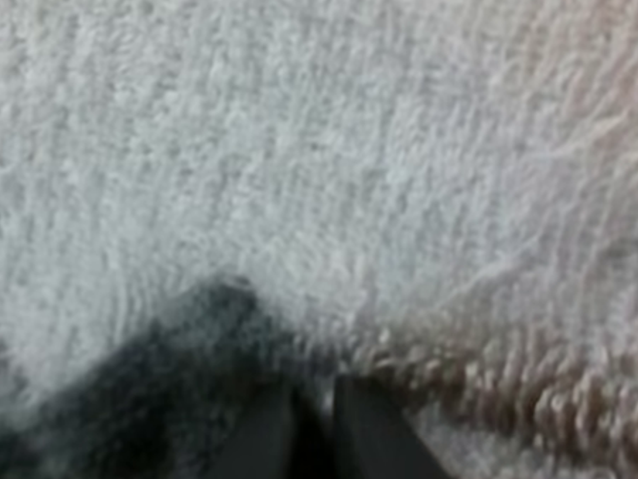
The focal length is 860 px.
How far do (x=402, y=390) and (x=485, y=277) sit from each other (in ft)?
0.062

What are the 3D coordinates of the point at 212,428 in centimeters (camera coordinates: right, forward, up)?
(-1.5, 12.0, -2.6)

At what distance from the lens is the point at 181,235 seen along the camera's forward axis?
124 millimetres

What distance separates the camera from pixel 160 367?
4.83 inches

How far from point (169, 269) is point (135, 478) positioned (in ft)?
0.101

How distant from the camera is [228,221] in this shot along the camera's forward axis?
12.1 centimetres

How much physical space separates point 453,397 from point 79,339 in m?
0.056

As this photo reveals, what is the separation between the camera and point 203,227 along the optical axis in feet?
0.402

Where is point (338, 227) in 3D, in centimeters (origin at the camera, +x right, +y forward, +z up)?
(0.3, 11.6, 0.2)

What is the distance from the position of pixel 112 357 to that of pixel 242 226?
0.028 meters

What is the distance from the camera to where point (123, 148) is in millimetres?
126

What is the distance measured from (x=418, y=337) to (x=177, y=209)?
39mm

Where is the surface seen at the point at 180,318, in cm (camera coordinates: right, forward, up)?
(-2.0, 12.3, -1.1)

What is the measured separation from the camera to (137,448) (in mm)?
124

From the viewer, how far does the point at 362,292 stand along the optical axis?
0.114m

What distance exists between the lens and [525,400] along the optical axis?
0.108 metres

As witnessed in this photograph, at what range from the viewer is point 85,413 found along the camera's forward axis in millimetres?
127

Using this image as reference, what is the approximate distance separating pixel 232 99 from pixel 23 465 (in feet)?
0.217
